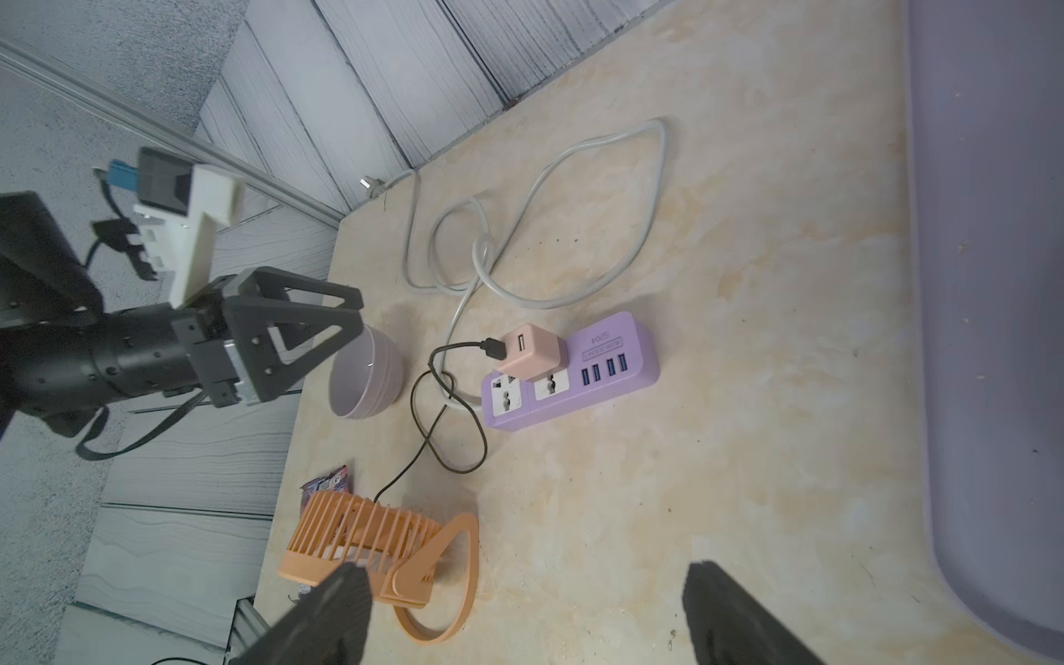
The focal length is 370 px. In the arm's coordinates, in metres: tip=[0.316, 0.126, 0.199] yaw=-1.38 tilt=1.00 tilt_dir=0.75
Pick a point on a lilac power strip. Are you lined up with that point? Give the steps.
Lilac power strip: pixel (611, 368)
Where the gripper would land if it went straight down: (720, 518)
Error right in the image ~ -0.050 m
Error up in the image ~ 0.092 m
Image right, in the arm's axes = (cos(yaw), sin(yaw)) = (cos(-1.38), sin(-1.38)) = (0.190, -0.982)
Image up, in the arm's axes = (-sin(yaw), cos(yaw)) = (0.982, 0.190)
Move = error right * image right + error up * image up = -0.050 * (0.190, -0.982) + 0.092 * (0.982, 0.190) = (0.081, 0.067) m
Target = tip + move = (0.316, 0.126) + (0.081, 0.067) = (0.397, 0.193) m
Length of the move = sqrt(0.081**2 + 0.067**2) = 0.105 m
Lined up (within 0.02 m)? 0.105 >= 0.02, so no
